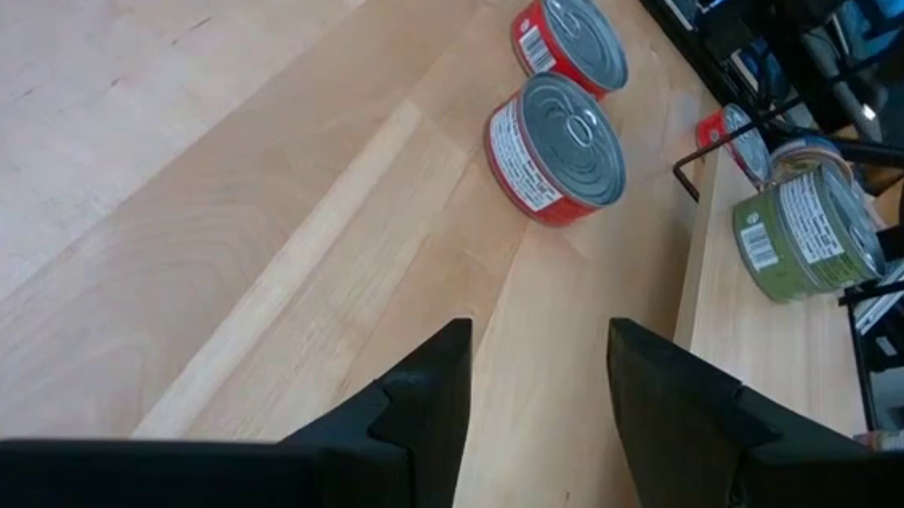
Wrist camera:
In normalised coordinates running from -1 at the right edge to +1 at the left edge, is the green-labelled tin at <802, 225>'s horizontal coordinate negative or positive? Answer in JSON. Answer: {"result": "negative"}
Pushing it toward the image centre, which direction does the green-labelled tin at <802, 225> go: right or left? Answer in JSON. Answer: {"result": "left"}
